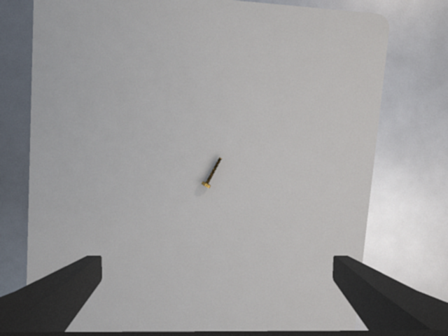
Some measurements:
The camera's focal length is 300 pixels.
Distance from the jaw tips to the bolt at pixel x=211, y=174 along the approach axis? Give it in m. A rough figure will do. 0.17 m
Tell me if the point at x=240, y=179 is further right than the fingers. yes
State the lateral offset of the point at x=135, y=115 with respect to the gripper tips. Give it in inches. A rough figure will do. 3 in to the left
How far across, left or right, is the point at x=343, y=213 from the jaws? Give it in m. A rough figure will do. 0.13 m to the right
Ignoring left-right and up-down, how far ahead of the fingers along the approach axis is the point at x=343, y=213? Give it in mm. 176 mm
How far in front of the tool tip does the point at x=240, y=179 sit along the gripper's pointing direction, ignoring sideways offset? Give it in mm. 175 mm
